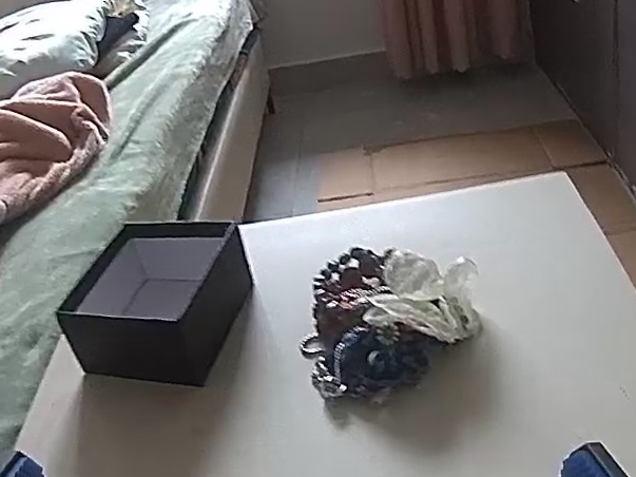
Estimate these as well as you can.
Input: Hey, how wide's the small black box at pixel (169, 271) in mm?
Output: About 130 millimetres
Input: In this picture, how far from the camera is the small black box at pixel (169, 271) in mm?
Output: About 546 millimetres
